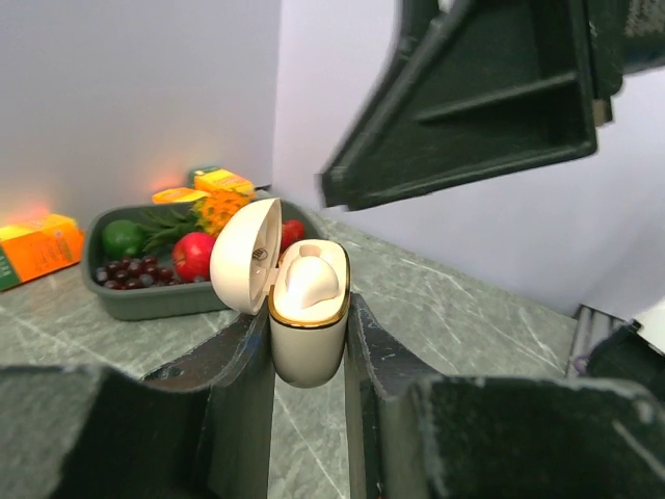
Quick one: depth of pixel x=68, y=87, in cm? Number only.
59.4
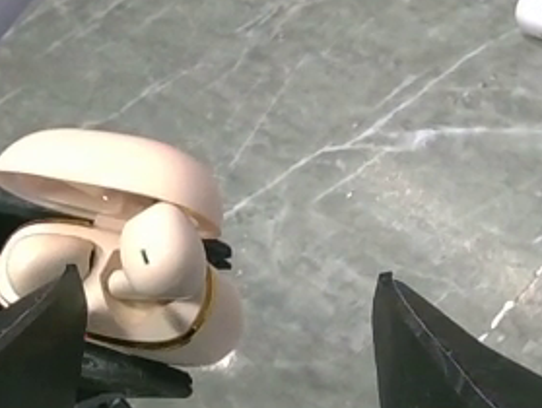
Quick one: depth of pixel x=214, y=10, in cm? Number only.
60.8
